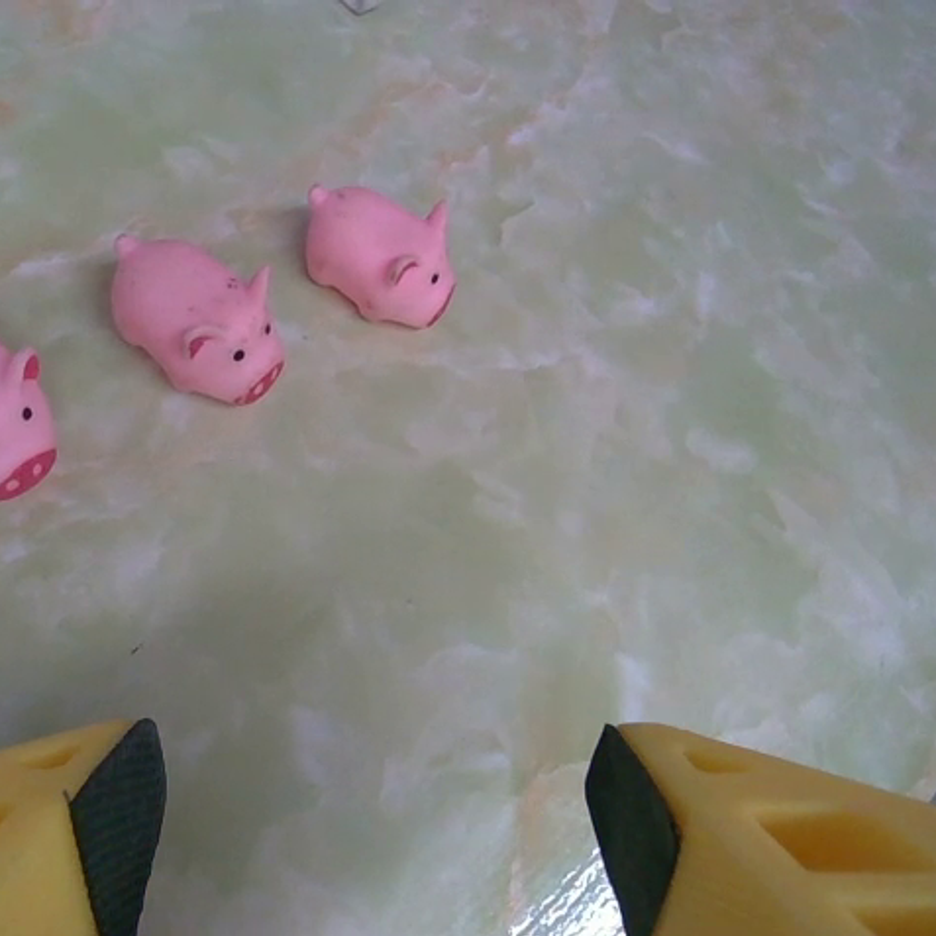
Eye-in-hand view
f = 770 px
1. Because of the magenta toy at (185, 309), which side of the frame is the risky lane, right or left?
Left
2. In the picture, is moving to the magenta toy from the centre a move towards or away from the left edge?
Towards
